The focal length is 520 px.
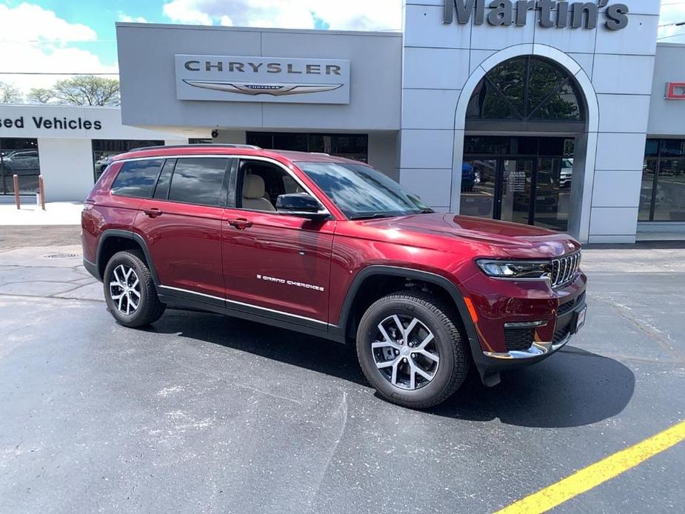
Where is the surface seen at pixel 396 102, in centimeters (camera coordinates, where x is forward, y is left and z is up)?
(1255, -130, 372)

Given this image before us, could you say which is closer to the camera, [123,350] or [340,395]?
[340,395]

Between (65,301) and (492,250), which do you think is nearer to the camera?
(492,250)

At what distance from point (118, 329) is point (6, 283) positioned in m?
3.50

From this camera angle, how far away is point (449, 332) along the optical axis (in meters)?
3.68

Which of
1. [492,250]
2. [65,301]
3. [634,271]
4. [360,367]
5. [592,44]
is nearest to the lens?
[492,250]

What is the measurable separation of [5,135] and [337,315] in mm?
24284

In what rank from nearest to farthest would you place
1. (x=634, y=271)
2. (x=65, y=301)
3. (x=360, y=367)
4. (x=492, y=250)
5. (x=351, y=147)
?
(x=492, y=250) < (x=360, y=367) < (x=65, y=301) < (x=634, y=271) < (x=351, y=147)

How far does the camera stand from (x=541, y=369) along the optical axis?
187 inches

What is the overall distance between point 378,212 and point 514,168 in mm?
11557

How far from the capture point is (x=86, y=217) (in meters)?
6.07

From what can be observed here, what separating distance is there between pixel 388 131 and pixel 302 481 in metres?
11.3

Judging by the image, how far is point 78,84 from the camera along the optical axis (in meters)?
53.1

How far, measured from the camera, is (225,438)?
11.4 ft

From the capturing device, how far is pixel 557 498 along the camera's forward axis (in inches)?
113

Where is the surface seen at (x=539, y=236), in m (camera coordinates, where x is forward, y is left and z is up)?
(4.03, -1.52, 0.16)

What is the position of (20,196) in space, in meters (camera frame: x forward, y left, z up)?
(23.47, 14.52, 2.72)

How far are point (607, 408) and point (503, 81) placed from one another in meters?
10.3

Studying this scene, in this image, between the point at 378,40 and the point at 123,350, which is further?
the point at 378,40

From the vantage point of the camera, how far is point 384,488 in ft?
9.68

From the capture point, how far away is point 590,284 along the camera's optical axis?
8.45 meters

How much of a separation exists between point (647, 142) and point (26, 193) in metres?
24.8

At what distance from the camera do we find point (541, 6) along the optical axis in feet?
39.5
